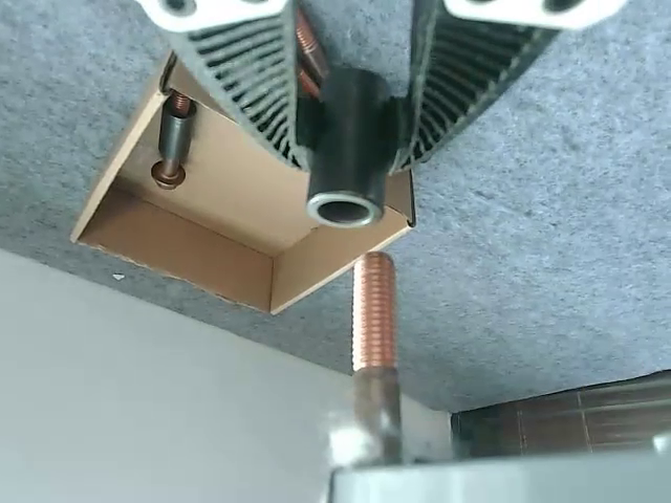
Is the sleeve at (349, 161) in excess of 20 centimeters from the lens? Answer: no
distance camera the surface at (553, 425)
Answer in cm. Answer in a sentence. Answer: The camera is separated from the surface at (553, 425) by 64.9 centimeters.
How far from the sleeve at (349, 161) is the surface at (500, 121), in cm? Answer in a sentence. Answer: The vector from the surface at (500, 121) to the sleeve at (349, 161) has a length of 19.2 centimeters.
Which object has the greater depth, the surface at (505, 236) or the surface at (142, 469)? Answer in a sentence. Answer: Comparing the surface at (505, 236) with the surface at (142, 469), the object at greater depth is the surface at (142, 469).
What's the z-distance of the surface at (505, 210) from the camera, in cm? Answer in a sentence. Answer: The distance between the lens and the surface at (505, 210) is 33.0 centimeters.
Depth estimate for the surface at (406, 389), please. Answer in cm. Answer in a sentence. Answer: Relative to the camera, the surface at (406, 389) sits at a depth of 65.9 centimeters.
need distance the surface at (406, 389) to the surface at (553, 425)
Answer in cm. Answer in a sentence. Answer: The surface at (553, 425) lies at a distance from the surface at (406, 389) of about 20.4 centimeters.
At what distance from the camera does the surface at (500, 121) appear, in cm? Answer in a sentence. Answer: Measured from the camera, the surface at (500, 121) is 26.6 centimeters away.
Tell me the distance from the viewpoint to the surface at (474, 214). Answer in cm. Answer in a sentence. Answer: The estimated depth of the surface at (474, 214) from the camera is 33.6 centimeters.
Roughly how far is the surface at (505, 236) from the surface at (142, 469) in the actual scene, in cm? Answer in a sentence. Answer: The Euclidean distance from the surface at (505, 236) to the surface at (142, 469) measures 36.7 centimeters.
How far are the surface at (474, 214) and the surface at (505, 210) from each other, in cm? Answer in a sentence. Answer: The surface at (505, 210) lies at a distance from the surface at (474, 214) of about 2.1 centimeters.
